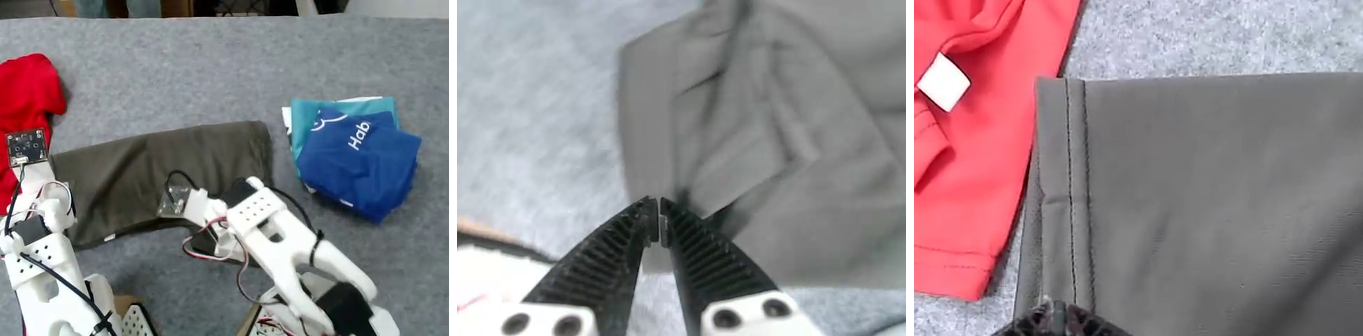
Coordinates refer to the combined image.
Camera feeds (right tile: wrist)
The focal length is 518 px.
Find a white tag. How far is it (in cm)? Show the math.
Position in the image: (944, 81)
Edges: (926, 70), (961, 96)
Apparent size = √((961 − 926)² + (96 − 70)²) = 44 px
True size ≈ 1.6 cm
Distance = focal length × true size ÷ apparent size = 518 × 1.6 ÷ 44 = 18.8 cm
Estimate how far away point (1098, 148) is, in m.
0.198
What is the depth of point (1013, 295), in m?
0.196
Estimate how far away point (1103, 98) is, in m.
0.201
